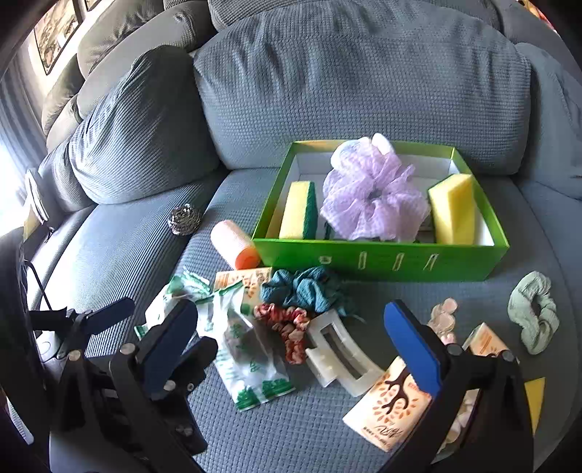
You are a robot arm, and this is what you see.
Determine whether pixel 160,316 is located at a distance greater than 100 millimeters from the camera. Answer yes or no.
yes
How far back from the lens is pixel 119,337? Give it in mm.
approx. 245 millimeters
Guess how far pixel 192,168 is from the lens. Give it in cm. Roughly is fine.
approx. 43 centimeters
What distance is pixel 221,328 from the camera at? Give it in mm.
approx. 188 millimeters
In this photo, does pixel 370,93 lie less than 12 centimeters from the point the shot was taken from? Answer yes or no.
no
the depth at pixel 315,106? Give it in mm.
approx. 284 millimeters
